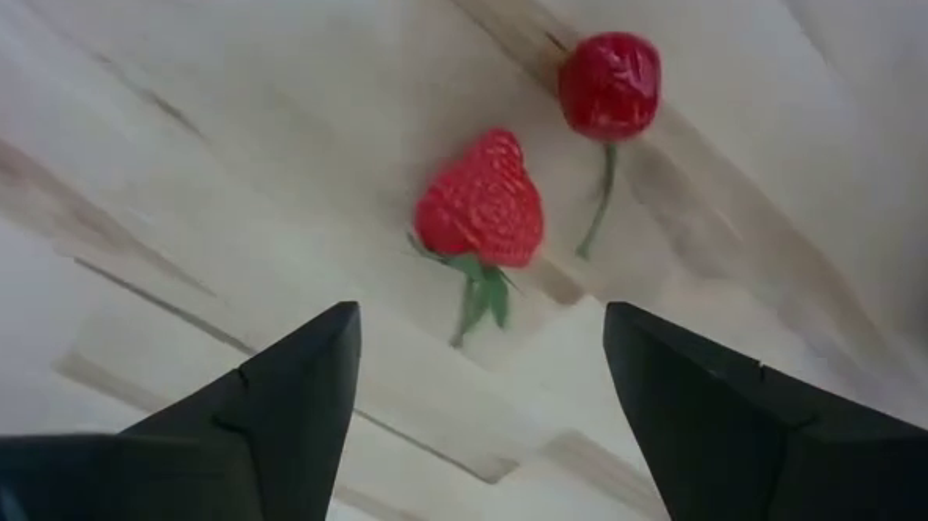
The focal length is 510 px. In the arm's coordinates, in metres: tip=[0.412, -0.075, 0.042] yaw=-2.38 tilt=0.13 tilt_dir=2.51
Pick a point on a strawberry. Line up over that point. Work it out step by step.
Strawberry: at (482, 206)
Going straight down, the gripper lands at: (491, 278)
Error right in the picture ≈ -0.003 m
Error up in the picture ≈ 0.020 m
Picture right, in the arm's axes = (cos(yaw), sin(yaw)) = (cos(-2.38), sin(-2.38)) = (-0.724, -0.690)
Picture up, in the arm's axes = (-sin(yaw), cos(yaw)) = (0.690, -0.724)
Move = error right * picture right + error up * picture up = -0.003 * (-0.724, -0.690) + 0.020 * (0.690, -0.724) = (0.016, -0.012) m
New position = tip + move = (0.412, -0.075) + (0.016, -0.012) = (0.428, -0.087) m
Length of the move = sqrt(0.016^2 + (-0.012)^2) = 0.02000 m
Lined up before the move (within 0.02 m)? 0.02000 >= 0.02, so no
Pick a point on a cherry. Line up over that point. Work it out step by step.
Cherry: at (611, 85)
Going straight down, the gripper lands at: (491, 278)
Error right in the picture ≈ 0.026 m
Error up in the picture ≈ 0.044 m
Picture right, in the arm's axes = (cos(yaw), sin(yaw)) = (cos(-2.38), sin(-2.38)) = (-0.724, -0.690)
Picture up, in the arm's axes = (-sin(yaw), cos(yaw)) = (0.690, -0.724)
Move = error right * picture right + error up * picture up = 0.026 * (-0.724, -0.690) + 0.044 * (0.690, -0.724) = (0.012, -0.050) m
New position = tip + move = (0.412, -0.075) + (0.012, -0.050) = (0.424, -0.125) m
Length of the move = sqrt(0.012^2 + (-0.050)^2) = 0.051 m
Lined up before the move (within 0.02 m)? 0.051 >= 0.02, so no
